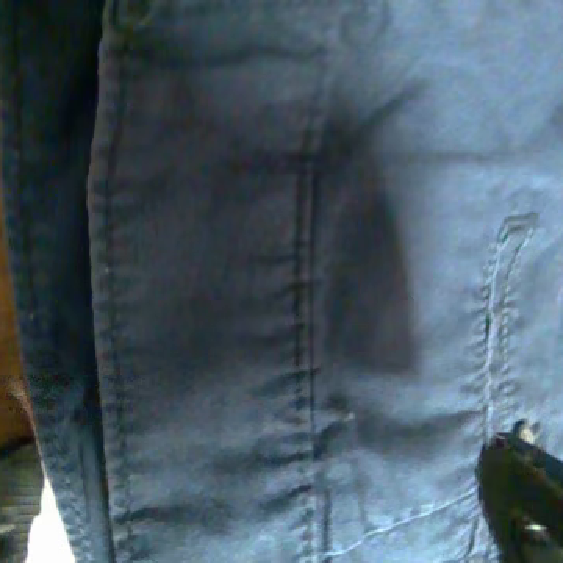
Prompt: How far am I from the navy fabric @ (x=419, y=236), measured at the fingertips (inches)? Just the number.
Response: 2.6

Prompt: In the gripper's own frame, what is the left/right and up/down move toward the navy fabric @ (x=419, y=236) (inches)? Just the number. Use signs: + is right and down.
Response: [1.6, -1.1]

